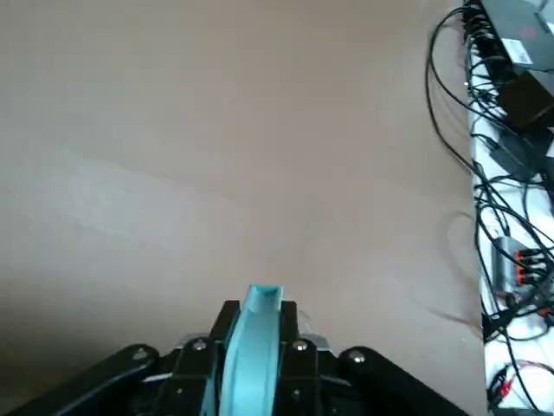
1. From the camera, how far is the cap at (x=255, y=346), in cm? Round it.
12 centimeters.
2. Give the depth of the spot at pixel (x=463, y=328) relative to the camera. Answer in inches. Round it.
19 inches.
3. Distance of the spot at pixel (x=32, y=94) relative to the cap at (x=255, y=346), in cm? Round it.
47 centimeters.
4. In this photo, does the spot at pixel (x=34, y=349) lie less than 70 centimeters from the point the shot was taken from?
Yes.
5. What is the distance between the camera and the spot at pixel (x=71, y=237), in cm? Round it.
38 centimeters.
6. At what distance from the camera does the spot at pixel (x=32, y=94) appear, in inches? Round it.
17 inches.
